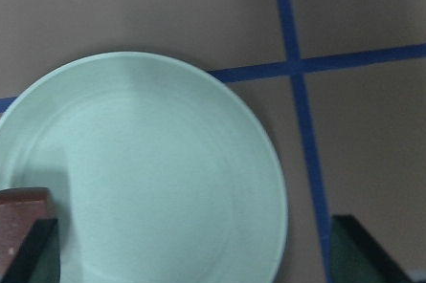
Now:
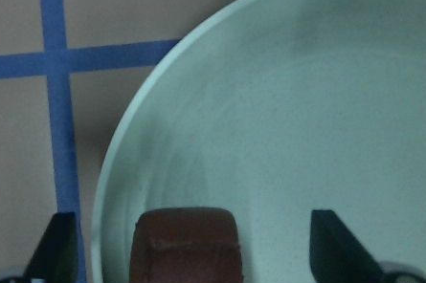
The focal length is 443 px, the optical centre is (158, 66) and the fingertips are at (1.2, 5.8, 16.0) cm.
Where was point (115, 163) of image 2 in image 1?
out of view
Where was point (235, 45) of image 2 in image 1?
[55, 97]
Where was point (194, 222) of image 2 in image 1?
[24, 193]
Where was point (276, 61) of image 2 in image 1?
[82, 106]
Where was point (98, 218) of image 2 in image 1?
out of view
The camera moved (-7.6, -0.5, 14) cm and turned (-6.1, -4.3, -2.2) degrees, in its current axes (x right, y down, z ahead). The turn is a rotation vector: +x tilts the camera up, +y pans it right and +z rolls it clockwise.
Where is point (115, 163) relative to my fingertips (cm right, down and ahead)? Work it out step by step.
In image 1: out of view, so can't triangulate
Estimated depth ~ 15.8 cm
Right of the camera = (x - centre x) * depth / focal length = (115 - 158) * 15.8 / 443 = -1.5 cm
Down from the camera = (y - centre y) * depth / focal length = (163 - 66) * 15.8 / 443 = 3.5 cm
From the fingertips = (right, down, depth) - fingertips = (-1.5, 3.5, 15.8) - (1.2, 5.8, 16.0) = (-2.7, -2.3, -0.2) cm
Between the fingers? no
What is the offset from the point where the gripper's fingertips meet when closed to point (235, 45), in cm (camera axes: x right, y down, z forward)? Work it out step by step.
In image 1: (55, 97)
Lens distortion: small
Without the rotation = (55, 97) rotated by (6.1, 4.3, 2.2) degrees = (89, 46)
Disparity in x = 89 - 235 = -146 px
Pixels from centre = 89 - 158 = -69 px
Depth = (focal length * move right - pixels from centre * move ahead) / disparity = (443 * (-7.6) - (-69) * 14) / (-146) = (-3366.8 - (-966)) / (-146) = -2400.8 / (-146) = 16.4 cm
Right of the camera = (x - centre x) * depth / focal length = (235 - 158) * 16.4 / 443 = 2.9 cm
Down from the camera = (y - centre y) * depth / focal length = (45 - 66) * 16.4 / 443 = -0.8 cm
From the fingertips = (right, down, depth) - fingertips = (2.9, -0.8, 16.4) - (1.2, 5.8, 16.0) = (1.7, -6.6, 0.4) cm
Between the fingers? no
